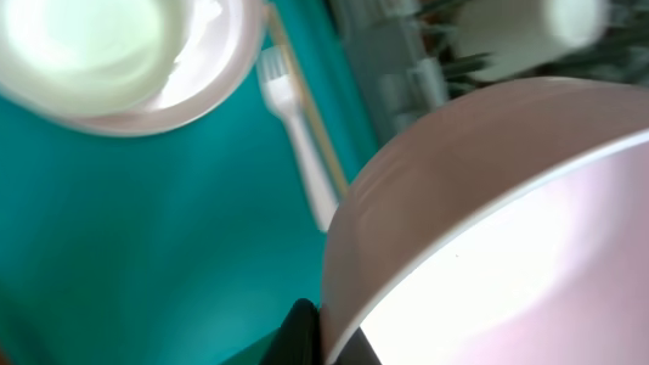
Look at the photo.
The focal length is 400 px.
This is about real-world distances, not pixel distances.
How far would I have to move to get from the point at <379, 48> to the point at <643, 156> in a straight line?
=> 0.204 meters
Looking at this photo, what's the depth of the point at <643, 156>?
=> 0.103 meters
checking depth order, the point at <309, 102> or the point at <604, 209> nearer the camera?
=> the point at <604, 209>
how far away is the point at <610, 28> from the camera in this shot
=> 0.419 meters
